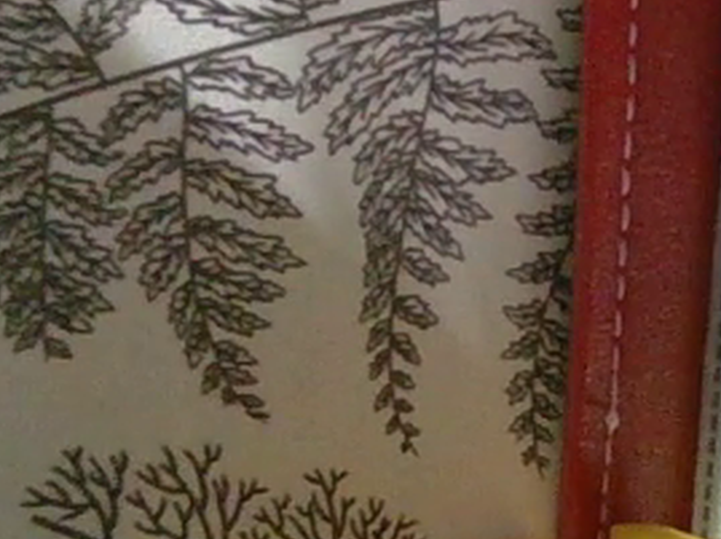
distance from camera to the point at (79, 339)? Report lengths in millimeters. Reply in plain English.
The distance between the lens and the point at (79, 339) is 78 millimeters.

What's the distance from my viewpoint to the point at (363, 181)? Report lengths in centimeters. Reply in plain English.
Looking through the camera, the point at (363, 181) is about 8.1 centimeters away.

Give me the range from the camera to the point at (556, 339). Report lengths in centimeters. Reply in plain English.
Seen from the camera, the point at (556, 339) lies at a depth of 8.9 centimeters.

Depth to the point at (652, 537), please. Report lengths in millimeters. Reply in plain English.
The point at (652, 537) has a depth from the camera of 86 millimeters.

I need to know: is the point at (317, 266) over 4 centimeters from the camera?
Yep.

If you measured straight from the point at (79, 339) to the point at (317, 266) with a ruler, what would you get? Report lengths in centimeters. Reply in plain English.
A straight line from the point at (79, 339) to the point at (317, 266) would be 1.7 centimeters long.

